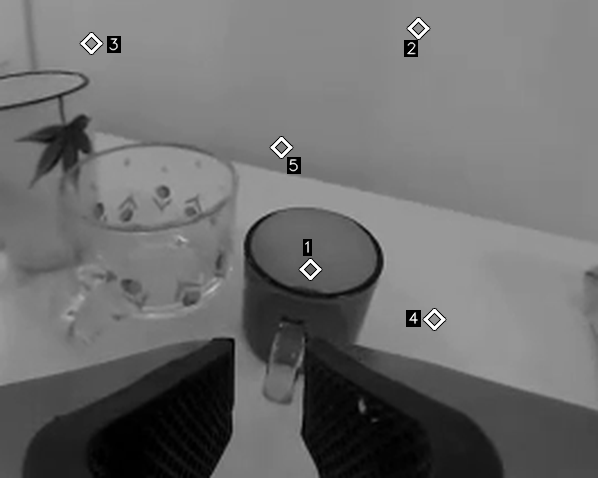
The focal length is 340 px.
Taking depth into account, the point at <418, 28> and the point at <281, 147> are 0.211 m apart.
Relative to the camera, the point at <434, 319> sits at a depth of 0.178 m.
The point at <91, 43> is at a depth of 0.359 m.
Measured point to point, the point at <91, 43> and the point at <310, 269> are 0.456 m apart.
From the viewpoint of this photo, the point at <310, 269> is 0.123 m away.
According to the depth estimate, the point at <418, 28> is 0.310 m from the camera.
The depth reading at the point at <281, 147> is 0.410 m.
